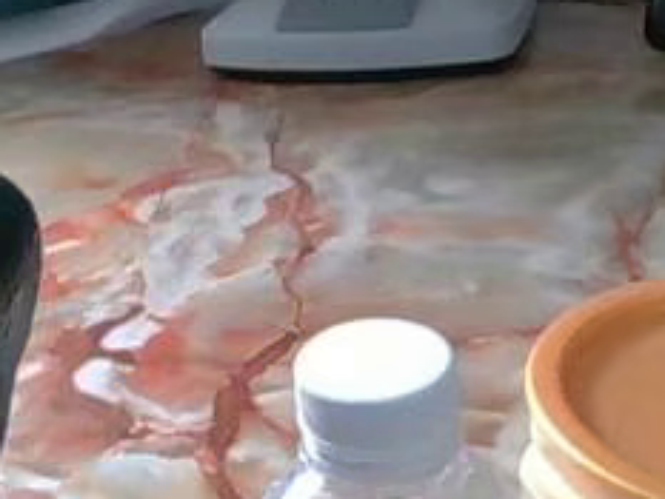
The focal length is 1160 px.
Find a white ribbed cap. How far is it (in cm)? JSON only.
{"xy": [375, 380], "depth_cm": 20.1}
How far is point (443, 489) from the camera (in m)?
0.21
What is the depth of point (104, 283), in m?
0.55
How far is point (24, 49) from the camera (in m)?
1.07
